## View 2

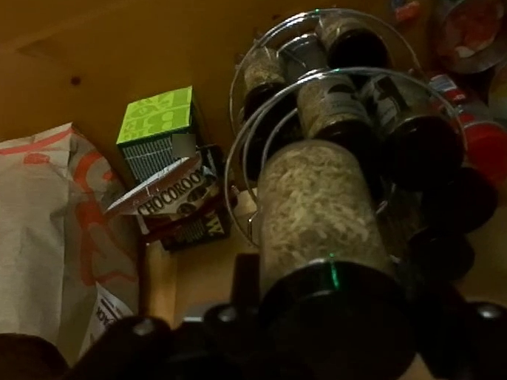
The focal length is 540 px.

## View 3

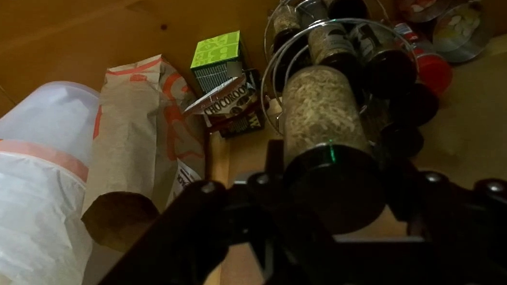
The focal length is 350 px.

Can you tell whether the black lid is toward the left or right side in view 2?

right

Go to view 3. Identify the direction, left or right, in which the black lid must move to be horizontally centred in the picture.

left

